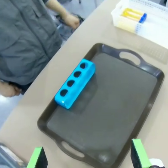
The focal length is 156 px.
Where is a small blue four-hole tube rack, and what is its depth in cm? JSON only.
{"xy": [74, 83], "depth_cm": 47.8}
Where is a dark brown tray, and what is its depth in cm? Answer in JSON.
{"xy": [120, 106], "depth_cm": 48.5}
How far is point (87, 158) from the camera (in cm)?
43.7
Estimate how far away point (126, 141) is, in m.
0.442
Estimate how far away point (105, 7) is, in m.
0.680
